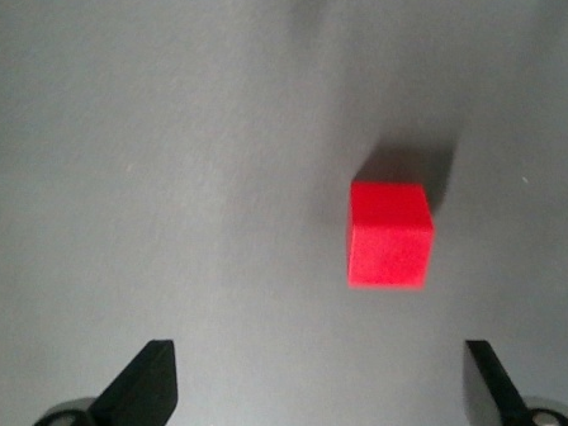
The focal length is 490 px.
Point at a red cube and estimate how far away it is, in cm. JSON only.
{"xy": [391, 228], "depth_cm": 20.5}
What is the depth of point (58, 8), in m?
0.19
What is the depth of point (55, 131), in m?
0.22
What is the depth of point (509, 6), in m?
0.19
